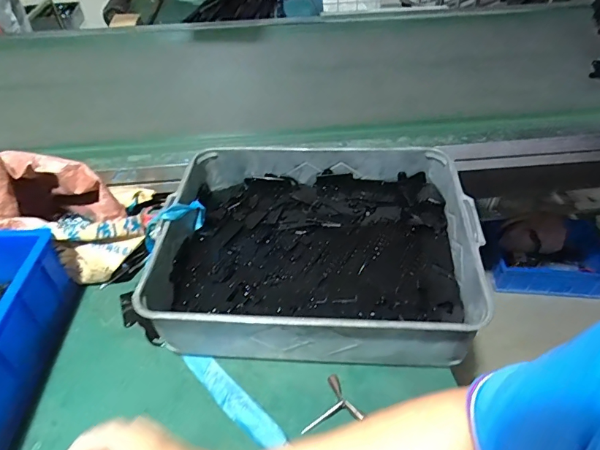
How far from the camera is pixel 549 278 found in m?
1.354

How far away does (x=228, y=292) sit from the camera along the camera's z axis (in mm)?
705

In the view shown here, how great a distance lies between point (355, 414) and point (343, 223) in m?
0.335

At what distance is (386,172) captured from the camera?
0.821m

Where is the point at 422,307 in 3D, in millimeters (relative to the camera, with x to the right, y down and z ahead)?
(189, 129, 653)

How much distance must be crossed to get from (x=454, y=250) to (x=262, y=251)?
33.2 centimetres

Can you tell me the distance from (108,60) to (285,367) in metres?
1.131

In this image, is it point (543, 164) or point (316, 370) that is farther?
point (543, 164)

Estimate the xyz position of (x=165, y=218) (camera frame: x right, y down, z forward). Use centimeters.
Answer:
(-22.0, -1.1, 68.9)

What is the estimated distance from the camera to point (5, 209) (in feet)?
2.347

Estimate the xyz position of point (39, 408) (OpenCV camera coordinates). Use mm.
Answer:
(-382, 270, 618)

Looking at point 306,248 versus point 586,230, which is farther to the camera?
point 586,230

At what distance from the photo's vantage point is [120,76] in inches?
52.27

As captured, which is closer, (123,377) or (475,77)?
(123,377)

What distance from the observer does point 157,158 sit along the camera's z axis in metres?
0.859

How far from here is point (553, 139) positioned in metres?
0.858

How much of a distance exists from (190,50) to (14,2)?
1219 millimetres

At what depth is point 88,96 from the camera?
1.319m

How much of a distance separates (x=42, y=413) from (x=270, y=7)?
1422 millimetres

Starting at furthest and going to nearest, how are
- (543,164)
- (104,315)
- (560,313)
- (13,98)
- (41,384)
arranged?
(560,313) → (13,98) → (543,164) → (104,315) → (41,384)

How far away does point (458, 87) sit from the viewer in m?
1.041

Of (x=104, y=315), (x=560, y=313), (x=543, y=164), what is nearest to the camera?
(x=104, y=315)

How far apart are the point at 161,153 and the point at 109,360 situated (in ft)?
1.374
